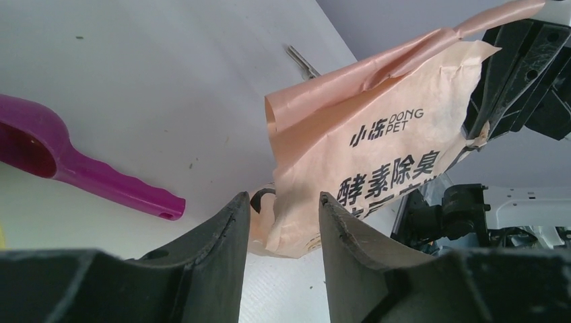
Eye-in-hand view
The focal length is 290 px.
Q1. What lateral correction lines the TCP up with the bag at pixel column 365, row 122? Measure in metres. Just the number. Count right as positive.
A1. 0.045

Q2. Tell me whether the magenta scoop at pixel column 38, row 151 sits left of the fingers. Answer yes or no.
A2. yes

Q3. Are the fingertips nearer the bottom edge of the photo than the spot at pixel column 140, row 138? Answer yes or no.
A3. yes

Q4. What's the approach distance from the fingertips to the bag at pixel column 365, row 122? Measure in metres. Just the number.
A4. 0.036

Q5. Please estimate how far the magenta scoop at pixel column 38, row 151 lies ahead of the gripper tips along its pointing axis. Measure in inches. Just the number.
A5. 2.9

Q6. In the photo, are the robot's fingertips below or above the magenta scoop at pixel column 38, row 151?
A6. below

